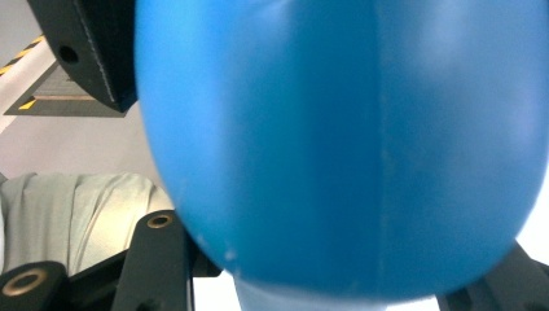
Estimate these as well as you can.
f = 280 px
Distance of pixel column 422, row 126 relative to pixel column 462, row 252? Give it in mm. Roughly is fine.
Close to 30 mm.

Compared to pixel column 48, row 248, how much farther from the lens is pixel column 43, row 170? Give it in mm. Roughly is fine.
My estimate is 814 mm.

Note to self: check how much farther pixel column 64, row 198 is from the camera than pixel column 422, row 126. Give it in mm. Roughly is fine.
Close to 339 mm.

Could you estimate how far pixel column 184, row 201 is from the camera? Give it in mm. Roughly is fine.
About 67 mm from the camera.

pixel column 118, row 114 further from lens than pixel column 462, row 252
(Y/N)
Y

